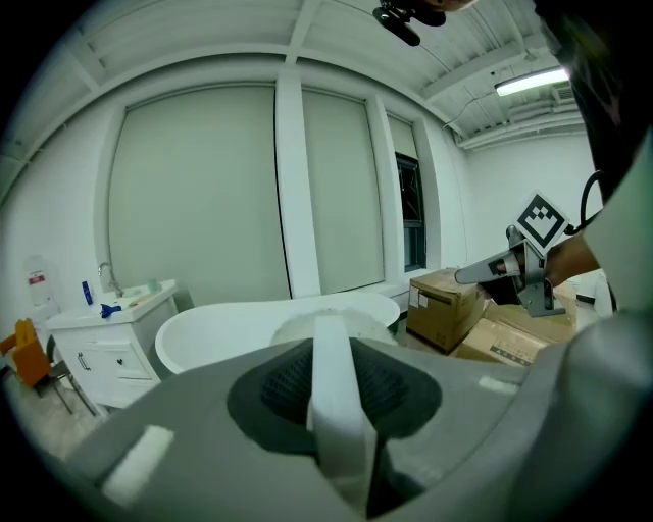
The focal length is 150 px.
Distance of pixel x=282, y=288 from the lens?
Answer:
Somewhere near 1165 millimetres.
What's the camera's distance to pixel x=299, y=224?
Answer:
Somewhere near 1040 millimetres.
Is pixel x=371, y=185 or is pixel x=385, y=303 the farther one from the camera?
Answer:
Farther: pixel x=371, y=185
How far from the camera would you say pixel x=385, y=140 is?
Answer:
Around 1219 millimetres.
